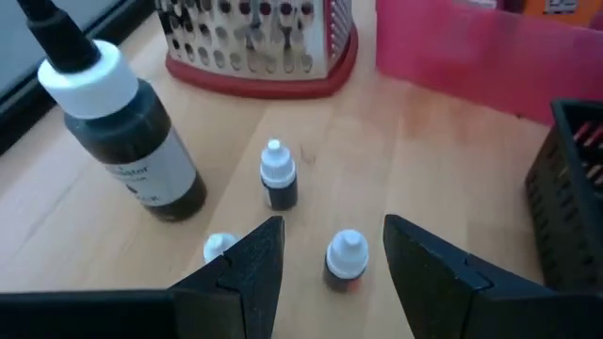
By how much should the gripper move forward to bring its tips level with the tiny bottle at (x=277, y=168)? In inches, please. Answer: around 1.6 inches
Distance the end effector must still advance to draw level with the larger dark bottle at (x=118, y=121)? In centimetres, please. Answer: around 1.6 centimetres
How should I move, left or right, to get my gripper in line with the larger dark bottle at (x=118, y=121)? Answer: left
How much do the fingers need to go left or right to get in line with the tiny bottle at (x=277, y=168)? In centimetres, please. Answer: left by 2.3 centimetres
